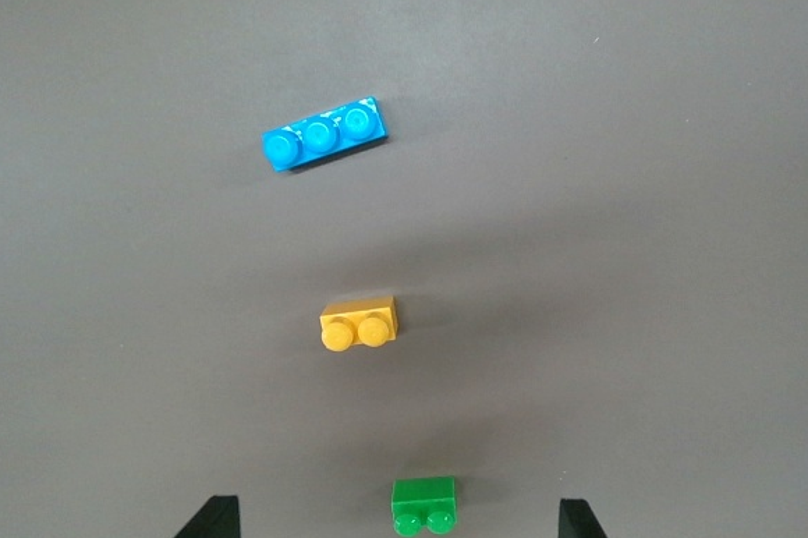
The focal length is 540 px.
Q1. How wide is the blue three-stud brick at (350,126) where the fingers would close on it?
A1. 3.1 centimetres

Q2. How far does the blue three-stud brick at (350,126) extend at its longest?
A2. 9.4 centimetres

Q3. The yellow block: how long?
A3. 6.3 centimetres

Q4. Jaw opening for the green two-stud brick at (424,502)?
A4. 6.3 centimetres

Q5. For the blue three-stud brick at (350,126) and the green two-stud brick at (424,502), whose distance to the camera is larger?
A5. The green two-stud brick

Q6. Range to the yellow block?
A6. 47.1 centimetres

